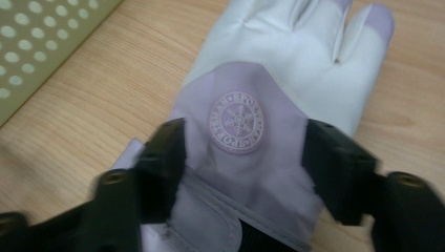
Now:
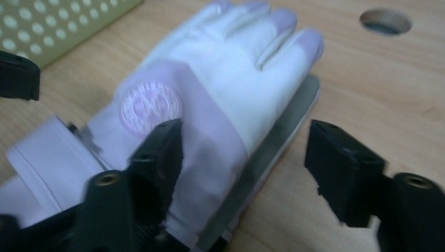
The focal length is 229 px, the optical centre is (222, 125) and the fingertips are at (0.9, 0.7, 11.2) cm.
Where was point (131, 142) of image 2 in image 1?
[231, 162]
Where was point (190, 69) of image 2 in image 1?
[265, 71]
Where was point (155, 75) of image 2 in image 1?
[232, 83]
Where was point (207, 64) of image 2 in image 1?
[280, 62]
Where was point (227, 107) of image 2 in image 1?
[308, 108]
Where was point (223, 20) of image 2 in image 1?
[280, 4]
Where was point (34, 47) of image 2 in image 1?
[38, 55]
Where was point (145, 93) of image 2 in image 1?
[231, 108]
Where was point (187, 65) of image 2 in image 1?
[261, 66]
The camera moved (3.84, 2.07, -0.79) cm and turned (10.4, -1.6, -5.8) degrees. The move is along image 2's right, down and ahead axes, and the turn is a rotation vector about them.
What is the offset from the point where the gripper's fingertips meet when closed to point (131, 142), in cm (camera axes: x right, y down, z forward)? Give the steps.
Same point in image 1: (231, 162)
Lens distortion: small
Corrected for the turn = (231, 162) rotated by (-10.4, 1.6, 5.8) degrees = (232, 208)
Parallax in x = 232 - 131 = 101 px
Pixels from centre = 232 - 222 = 10 px
Depth = (focal length * move right - pixels from centre * move ahead) / parallax = (229 * 3.84 - 10 * (-0.79)) / 101 = (879.36 - (-7.9)) / 101 = 887.26 / 101 = 8.8 cm
Right of the camera = (x - centre x) * depth / focal length = (131 - 222) * 8.8 / 229 = -3.5 cm
Down from the camera = (y - centre y) * depth / focal length = (142 - 125) * 8.8 / 229 = 0.7 cm
Offset = (right, down, depth) - fingertips = (-3.5, 0.7, 8.8) - (0.9, 0.7, 11.2) = (-4.4, 0.0, -2.4) cm
Between the fingers? maybe
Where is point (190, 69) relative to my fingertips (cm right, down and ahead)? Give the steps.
Same point in image 1: (265, 71)
Lens distortion: small
Corrected for the turn = (265, 71) rotated by (-10.4, 1.6, 5.8) degrees = (274, 118)
Parallax in x = 274 - 190 = 84 px
Pixels from centre = 274 - 222 = 52 px
Depth = (focal length * move right - pixels from centre * move ahead) / parallax = (229 * 3.84 - 52 * (-0.79)) / 84 = (879.36 - (-41.08)) / 84 = 920.44 / 84 = 11.0 cm
Right of the camera = (x - centre x) * depth / focal length = (190 - 222) * 11.0 / 229 = -1.5 cm
Down from the camera = (y - centre y) * depth / focal length = (69 - 125) * 11.0 / 229 = -2.7 cm
Offset = (right, down, depth) - fingertips = (-1.5, -2.7, 11.0) - (0.9, 0.7, 11.2) = (-2.4, -3.4, -0.2) cm
Between the fingers? no
